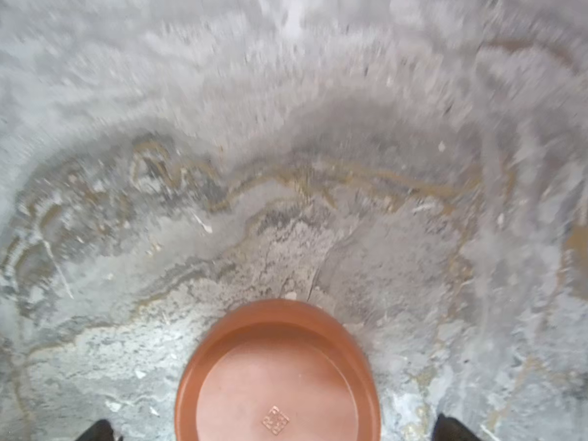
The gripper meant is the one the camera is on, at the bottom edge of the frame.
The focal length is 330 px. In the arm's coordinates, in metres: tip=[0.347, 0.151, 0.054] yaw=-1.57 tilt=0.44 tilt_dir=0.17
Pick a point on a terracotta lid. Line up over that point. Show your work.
Terracotta lid: at (276, 425)
Where the gripper would land: (288, 386)
Error right in the image: about -0.005 m
Error up in the image: about -0.016 m
Image right, in the arm's axes = (cos(yaw), sin(yaw)) = (cos(-1.57), sin(-1.57)) = (0.001, -1.000)
Image up, in the arm's axes = (-sin(yaw), cos(yaw)) = (1.000, 0.001)
Move = error right * image right + error up * image up = -0.005 * (0.001, -1.000) + (-0.016) * (1.000, 0.001) = (-0.016, 0.005) m
Target = tip + move = (0.347, 0.151) + (-0.016, 0.005) = (0.331, 0.156) m
Length of the move = sqrt((-0.016)^2 + 0.005^2) = 0.017 m
Lined up to begin with (within 0.02 m)? 0.017 < 0.02, so yes
